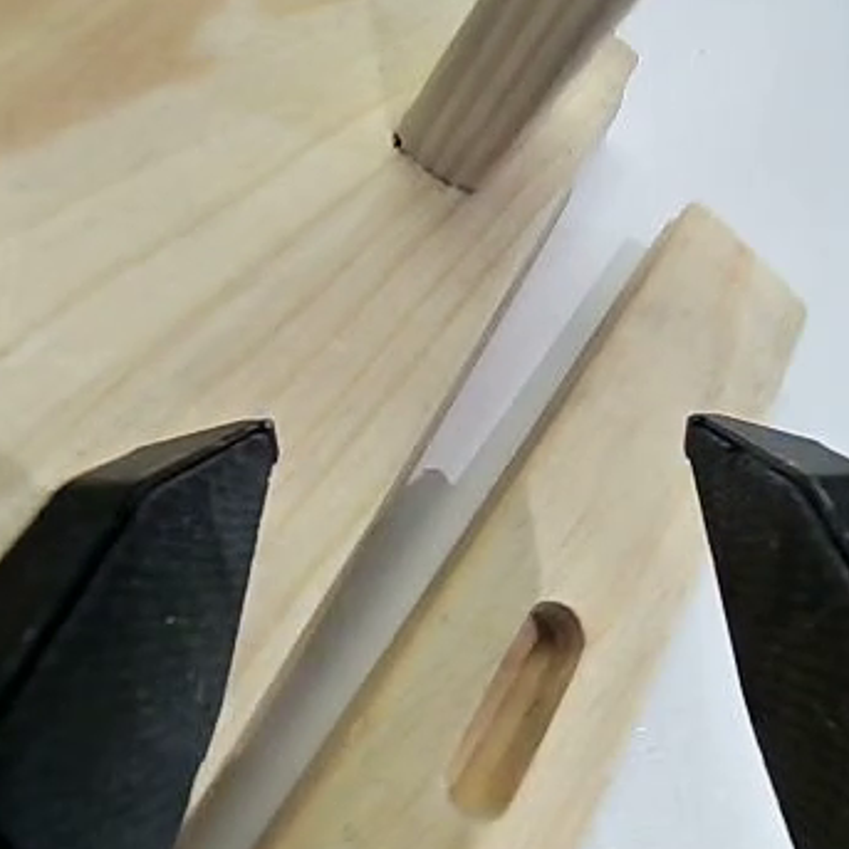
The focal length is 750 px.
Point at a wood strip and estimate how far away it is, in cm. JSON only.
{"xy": [424, 805], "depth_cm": 10.2}
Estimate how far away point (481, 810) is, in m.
0.105
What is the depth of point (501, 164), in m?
0.156
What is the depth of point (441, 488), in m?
0.144
